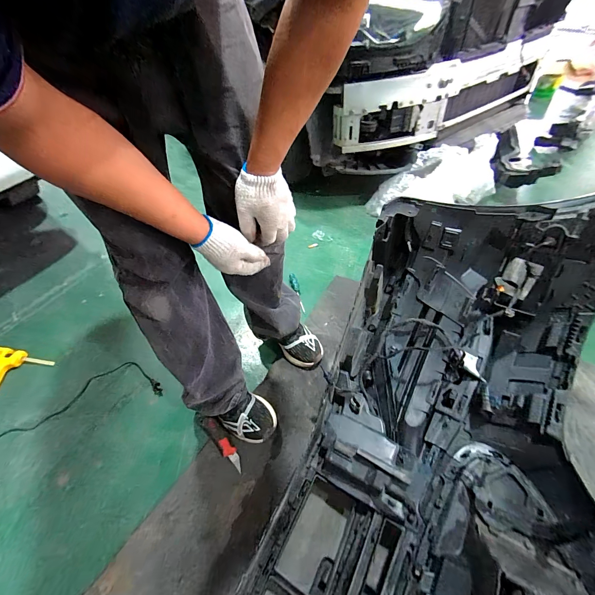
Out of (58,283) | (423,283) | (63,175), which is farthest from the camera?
(58,283)

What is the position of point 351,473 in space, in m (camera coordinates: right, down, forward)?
(0.104, 0.341, 0.560)

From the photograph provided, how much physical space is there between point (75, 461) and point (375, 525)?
73.6 centimetres

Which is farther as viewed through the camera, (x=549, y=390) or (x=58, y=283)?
(x=58, y=283)

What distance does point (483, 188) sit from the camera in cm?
126.6

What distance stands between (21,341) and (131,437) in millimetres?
591

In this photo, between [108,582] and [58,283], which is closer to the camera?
[108,582]

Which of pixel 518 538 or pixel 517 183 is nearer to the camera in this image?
pixel 518 538

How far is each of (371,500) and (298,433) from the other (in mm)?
229

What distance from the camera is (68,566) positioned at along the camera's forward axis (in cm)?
59.9

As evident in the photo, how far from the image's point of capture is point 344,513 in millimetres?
607

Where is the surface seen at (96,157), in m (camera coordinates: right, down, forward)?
(-0.234, -0.163, 0.336)

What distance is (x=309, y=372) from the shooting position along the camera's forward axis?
0.84 m

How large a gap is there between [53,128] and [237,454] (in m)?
0.69

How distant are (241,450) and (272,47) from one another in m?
0.78

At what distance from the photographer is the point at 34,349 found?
96.4 centimetres

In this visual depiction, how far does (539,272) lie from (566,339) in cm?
14.0

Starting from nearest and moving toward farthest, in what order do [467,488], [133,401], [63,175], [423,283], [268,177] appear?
[63,175] < [268,177] < [467,488] < [423,283] < [133,401]

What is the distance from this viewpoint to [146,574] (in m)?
0.57

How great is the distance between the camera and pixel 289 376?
0.84 metres

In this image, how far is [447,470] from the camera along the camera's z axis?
1.883 ft

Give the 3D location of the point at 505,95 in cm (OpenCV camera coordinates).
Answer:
(106.9, -103.9, 148.3)

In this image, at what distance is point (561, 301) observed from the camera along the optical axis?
0.59m
